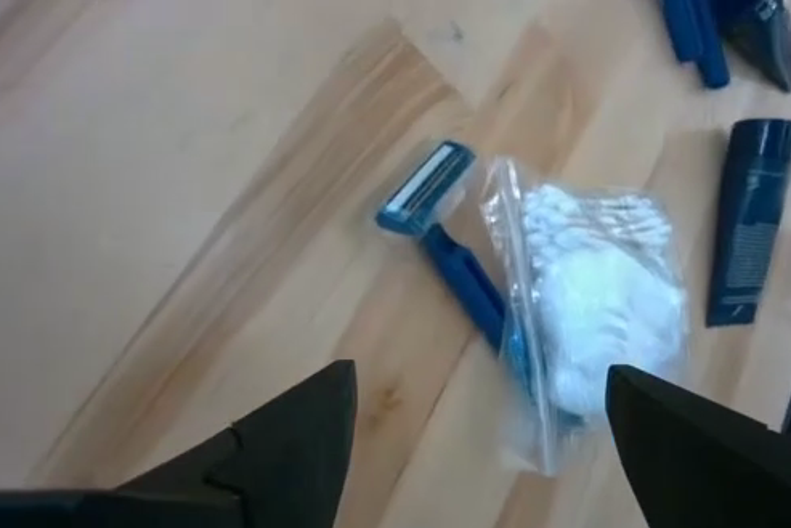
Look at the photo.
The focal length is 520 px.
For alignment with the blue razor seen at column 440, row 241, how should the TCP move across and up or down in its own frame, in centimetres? left 0.9; up 1.6
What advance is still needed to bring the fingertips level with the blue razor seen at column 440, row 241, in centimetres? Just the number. 5.9
